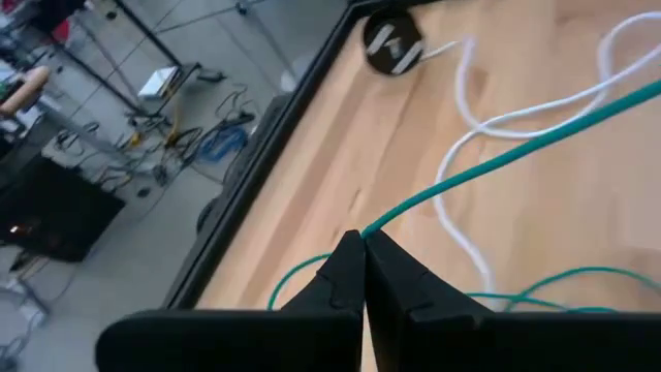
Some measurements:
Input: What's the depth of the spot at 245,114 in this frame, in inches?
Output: 80 in
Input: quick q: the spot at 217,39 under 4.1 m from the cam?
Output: yes
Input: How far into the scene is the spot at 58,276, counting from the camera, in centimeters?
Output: 203 cm
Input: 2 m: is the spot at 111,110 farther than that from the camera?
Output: yes
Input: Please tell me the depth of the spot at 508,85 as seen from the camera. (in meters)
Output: 0.32 m
